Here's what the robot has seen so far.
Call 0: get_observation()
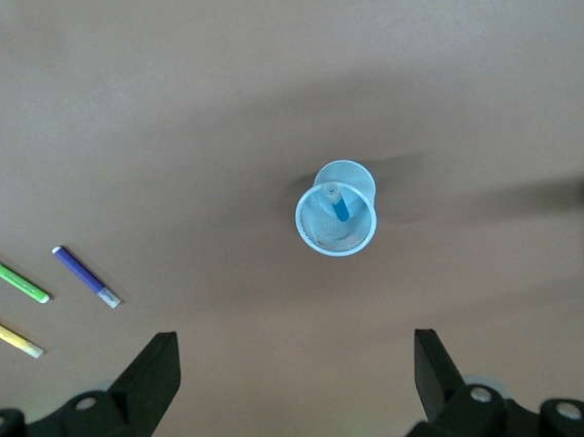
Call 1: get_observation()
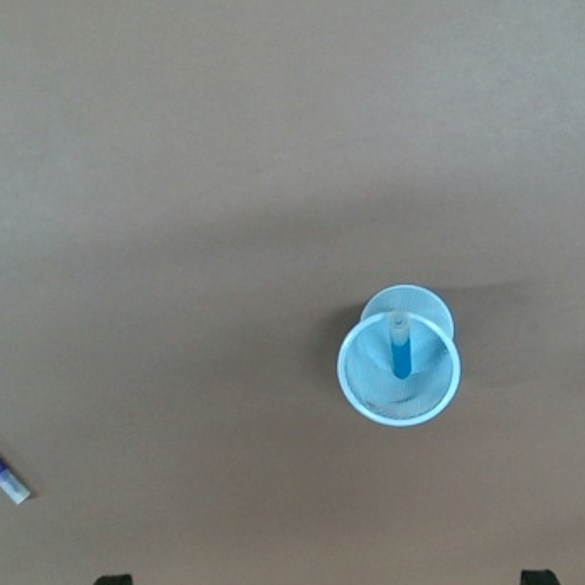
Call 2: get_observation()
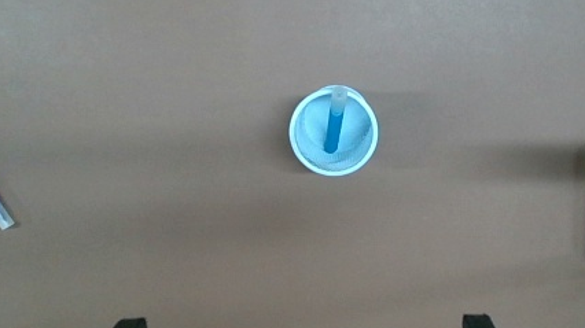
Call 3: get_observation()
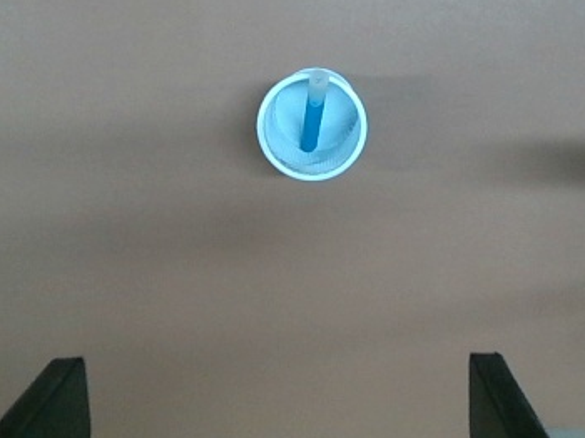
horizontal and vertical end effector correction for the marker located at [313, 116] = Right 8 mm, up 22 mm.
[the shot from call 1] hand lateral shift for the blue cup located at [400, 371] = Right 40 mm.
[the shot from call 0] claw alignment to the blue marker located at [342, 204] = Right 38 mm, up 2 mm.
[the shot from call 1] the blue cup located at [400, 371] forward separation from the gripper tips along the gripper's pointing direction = 402 mm.
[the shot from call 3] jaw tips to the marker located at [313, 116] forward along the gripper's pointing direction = 431 mm.
